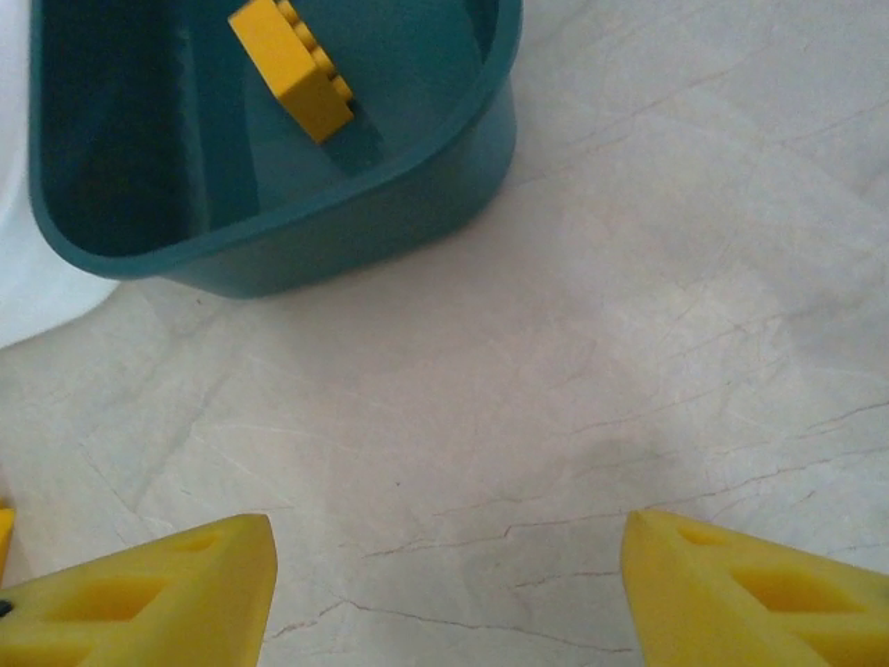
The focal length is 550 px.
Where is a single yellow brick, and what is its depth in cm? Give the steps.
Pixel: (291, 70)
Edge pixels: (267, 85), (321, 48)
Size in the image = √((321 - 267)² + (85 - 48)²) = 65 px
True size ≈ 2.4 cm
Distance = focal length · true size / size in the image = 550 · 2.4 / 65 = 20.3 cm
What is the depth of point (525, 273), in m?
0.189
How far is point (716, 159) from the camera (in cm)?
17.9
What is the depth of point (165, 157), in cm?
23.3
